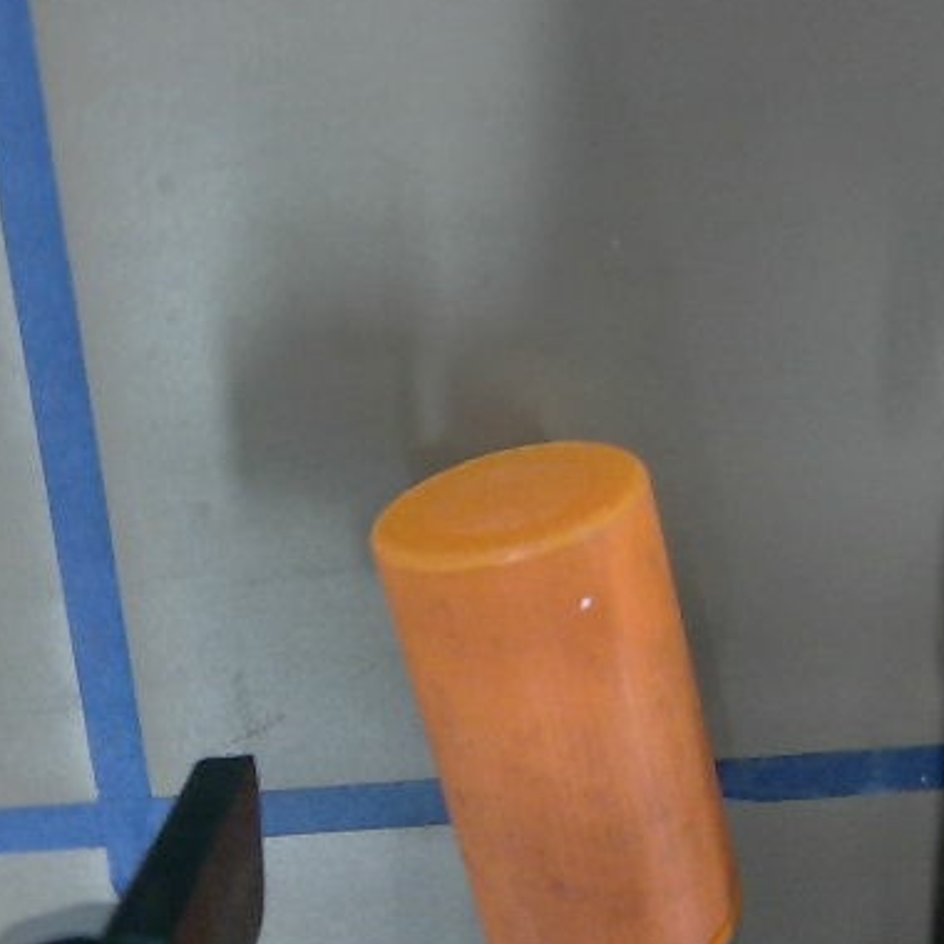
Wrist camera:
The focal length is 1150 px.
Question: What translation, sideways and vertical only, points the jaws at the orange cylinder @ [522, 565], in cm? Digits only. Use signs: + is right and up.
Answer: (-1.1, +2.7)

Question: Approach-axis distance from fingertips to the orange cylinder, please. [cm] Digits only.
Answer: 1.1

